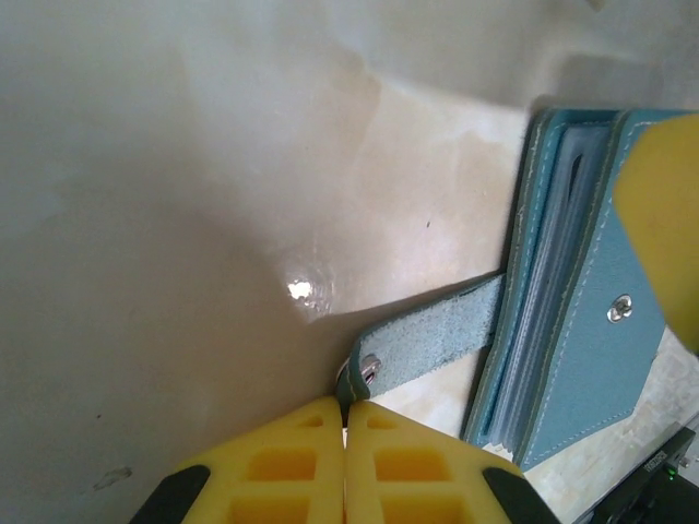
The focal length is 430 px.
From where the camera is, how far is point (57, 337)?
0.183 feet

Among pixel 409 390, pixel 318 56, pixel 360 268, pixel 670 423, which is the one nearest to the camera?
pixel 318 56

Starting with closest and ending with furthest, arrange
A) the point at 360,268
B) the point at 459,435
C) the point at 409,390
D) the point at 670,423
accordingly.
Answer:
the point at 360,268 → the point at 409,390 → the point at 459,435 → the point at 670,423

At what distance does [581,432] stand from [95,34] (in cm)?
15.5

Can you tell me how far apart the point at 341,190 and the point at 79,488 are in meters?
0.06

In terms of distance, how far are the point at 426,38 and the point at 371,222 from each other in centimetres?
3.2

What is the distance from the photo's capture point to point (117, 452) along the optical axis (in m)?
0.07

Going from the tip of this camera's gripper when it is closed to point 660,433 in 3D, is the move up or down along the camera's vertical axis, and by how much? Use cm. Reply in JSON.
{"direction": "down", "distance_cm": 10.9}

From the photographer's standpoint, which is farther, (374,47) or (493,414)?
(493,414)

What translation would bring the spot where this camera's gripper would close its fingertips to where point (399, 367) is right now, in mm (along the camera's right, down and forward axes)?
(12, -11, 6)

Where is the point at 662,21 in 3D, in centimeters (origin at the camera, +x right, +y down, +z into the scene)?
(8.5, -6.5, 11.3)

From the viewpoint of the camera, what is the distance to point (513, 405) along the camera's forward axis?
11.9cm

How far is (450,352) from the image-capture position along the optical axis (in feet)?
0.36

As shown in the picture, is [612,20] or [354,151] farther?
[612,20]

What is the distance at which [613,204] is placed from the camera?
3.62 inches

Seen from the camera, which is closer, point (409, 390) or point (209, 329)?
point (209, 329)

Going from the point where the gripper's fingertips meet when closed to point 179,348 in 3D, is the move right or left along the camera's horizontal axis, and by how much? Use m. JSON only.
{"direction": "left", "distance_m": 0.026}

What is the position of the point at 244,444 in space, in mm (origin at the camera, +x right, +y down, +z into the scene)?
(-17, 30, 72)

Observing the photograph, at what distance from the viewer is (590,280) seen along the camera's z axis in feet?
0.33

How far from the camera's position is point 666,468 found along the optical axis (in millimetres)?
376

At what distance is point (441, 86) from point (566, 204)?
43 millimetres

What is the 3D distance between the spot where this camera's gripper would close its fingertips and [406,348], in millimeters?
21

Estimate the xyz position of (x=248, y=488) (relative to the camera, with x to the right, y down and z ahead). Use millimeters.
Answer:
(-13, 31, 60)

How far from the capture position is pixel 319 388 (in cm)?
8.9

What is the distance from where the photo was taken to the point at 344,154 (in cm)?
7.1
